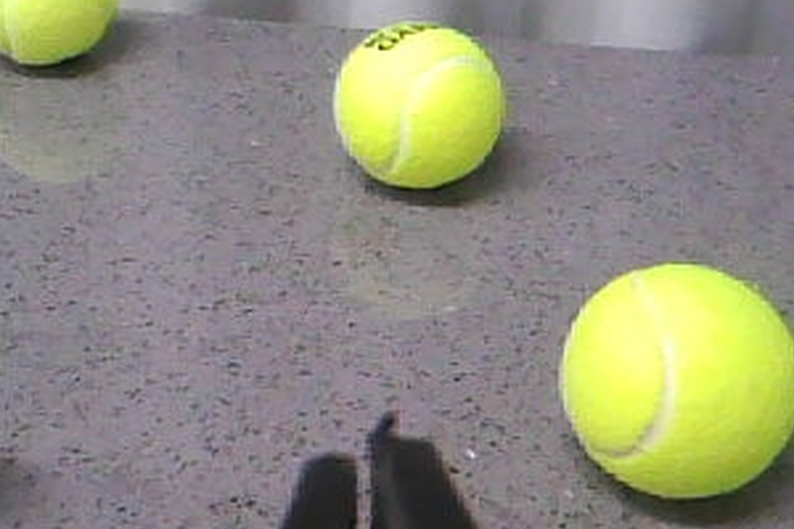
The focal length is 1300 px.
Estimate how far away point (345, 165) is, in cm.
54.3
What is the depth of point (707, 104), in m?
0.596
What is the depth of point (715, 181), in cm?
53.8
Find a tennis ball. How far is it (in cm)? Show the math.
Pixel: (684, 376)
Endpoints: (682, 265), (682, 495)
Size in the image = 495 - 265 = 230 px
Actual size ≈ 6.4 cm
Depth = focal length · actual size / size in the image = 1300 · 6.4 / 230 = 36.2 cm
